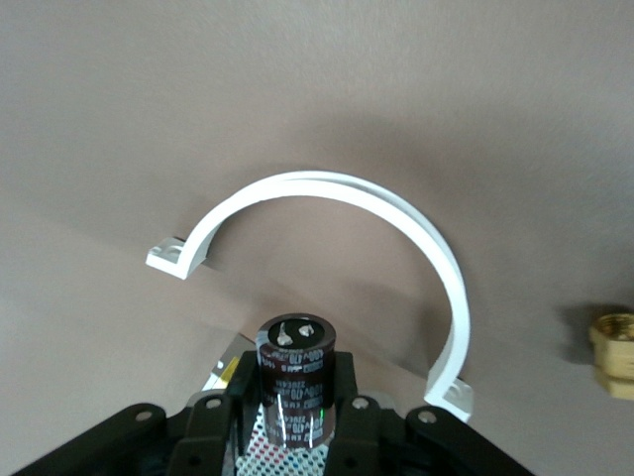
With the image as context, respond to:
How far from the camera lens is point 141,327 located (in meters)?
0.268

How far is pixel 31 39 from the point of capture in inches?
8.05

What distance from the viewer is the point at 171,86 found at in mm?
197

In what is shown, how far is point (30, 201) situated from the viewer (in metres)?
0.248

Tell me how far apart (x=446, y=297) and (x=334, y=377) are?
0.291 ft

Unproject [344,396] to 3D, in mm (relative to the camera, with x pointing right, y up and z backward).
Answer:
(8, -51, -126)

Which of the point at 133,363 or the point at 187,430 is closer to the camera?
the point at 187,430

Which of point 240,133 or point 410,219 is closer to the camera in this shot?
point 410,219

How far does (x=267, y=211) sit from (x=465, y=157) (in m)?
0.105

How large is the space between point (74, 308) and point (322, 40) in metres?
0.249

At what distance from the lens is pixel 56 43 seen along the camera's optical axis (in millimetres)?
202

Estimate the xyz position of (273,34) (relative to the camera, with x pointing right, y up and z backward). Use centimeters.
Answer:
(-2.1, 9.6, -17.7)

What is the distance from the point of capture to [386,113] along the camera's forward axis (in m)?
0.179

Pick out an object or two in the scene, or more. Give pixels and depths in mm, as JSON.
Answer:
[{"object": "dark brown capacitor", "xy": [298, 347], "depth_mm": 146}, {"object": "brass fitting", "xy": [614, 351], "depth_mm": 176}, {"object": "white curved clamp", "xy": [337, 193], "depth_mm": 175}]

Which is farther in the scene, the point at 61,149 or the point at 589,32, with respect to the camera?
the point at 61,149

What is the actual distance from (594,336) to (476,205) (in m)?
0.088

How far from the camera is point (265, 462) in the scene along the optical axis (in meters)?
0.241

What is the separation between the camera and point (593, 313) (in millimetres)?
193
